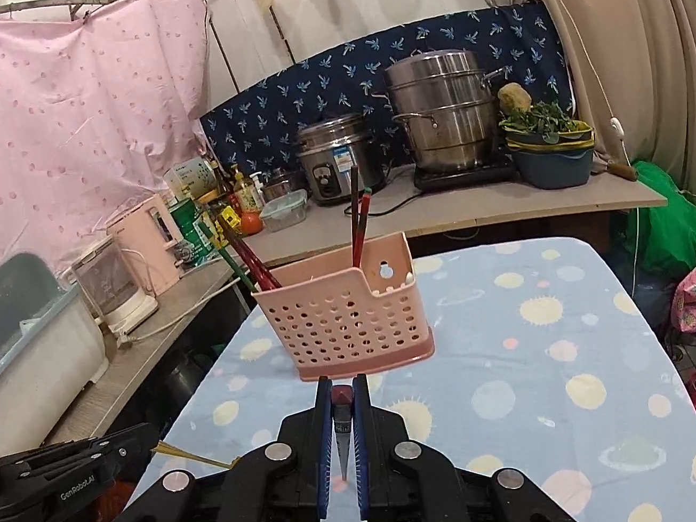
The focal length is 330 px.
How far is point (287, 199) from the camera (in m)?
1.009
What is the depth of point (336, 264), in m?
0.410
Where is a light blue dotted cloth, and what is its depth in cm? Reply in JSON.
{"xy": [547, 376], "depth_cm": 30.2}
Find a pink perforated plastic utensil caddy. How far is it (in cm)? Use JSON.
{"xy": [336, 328], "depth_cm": 38.6}
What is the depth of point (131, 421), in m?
0.735
